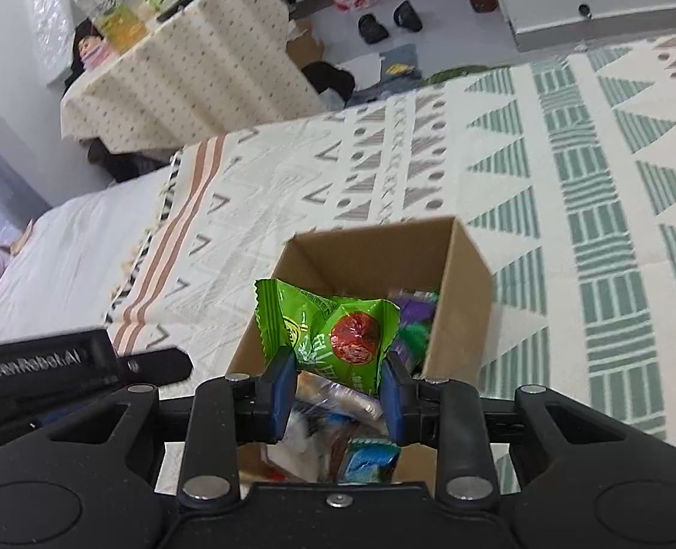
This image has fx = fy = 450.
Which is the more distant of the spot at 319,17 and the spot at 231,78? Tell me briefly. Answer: The more distant is the spot at 319,17.
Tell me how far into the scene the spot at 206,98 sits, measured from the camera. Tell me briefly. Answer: That's 859 mm.
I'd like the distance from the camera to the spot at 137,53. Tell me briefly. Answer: Roughly 741 mm from the viewpoint.
